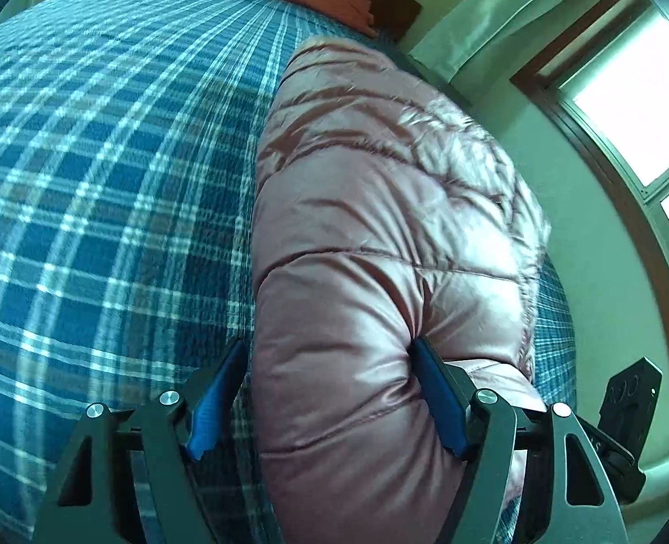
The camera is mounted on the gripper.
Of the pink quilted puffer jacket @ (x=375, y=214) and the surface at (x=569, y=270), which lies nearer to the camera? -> pink quilted puffer jacket @ (x=375, y=214)
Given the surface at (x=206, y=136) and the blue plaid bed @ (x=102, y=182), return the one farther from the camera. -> surface at (x=206, y=136)
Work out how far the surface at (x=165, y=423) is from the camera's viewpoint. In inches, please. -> 2.4
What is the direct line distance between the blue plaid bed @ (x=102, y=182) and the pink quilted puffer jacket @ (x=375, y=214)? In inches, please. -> 6.3
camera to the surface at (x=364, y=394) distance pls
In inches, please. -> 3.5
